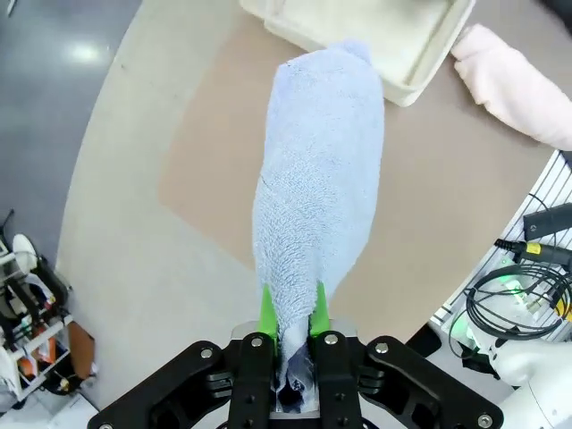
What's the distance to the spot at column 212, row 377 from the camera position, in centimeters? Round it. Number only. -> 10
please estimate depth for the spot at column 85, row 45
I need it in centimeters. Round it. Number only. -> 150
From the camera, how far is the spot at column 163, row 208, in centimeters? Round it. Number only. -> 163
